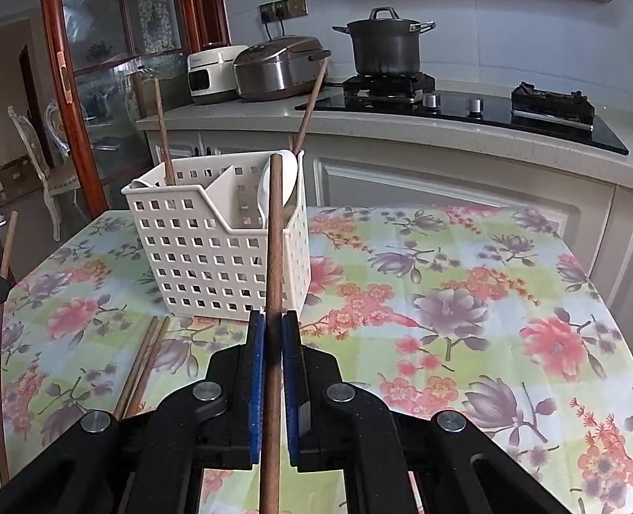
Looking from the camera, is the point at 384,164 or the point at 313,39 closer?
the point at 384,164

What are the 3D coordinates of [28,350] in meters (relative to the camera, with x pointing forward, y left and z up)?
(0.299, 0.326, -0.116)

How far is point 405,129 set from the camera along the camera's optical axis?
646 mm

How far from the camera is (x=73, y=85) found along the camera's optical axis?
103.1 centimetres

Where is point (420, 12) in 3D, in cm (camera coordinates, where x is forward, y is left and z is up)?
(96.7, -38.5, 81.7)

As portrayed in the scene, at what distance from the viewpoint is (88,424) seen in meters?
0.060

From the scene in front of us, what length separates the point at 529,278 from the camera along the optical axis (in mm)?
364

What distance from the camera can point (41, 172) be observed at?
1.937 m

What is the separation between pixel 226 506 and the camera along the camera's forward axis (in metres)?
0.187

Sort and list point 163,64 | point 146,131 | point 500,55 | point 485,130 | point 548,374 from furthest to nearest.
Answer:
point 163,64 > point 146,131 > point 500,55 > point 485,130 > point 548,374

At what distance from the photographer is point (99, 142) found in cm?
124.9

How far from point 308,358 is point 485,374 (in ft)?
0.769

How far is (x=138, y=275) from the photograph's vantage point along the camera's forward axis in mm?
428

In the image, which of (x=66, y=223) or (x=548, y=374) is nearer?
(x=548, y=374)

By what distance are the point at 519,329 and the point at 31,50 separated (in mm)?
5888

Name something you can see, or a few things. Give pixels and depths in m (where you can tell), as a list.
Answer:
- white ceramic spoon [289,174]
- basket [212,254]: 0.296 m

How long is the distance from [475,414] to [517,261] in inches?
9.21

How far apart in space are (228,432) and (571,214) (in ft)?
2.283
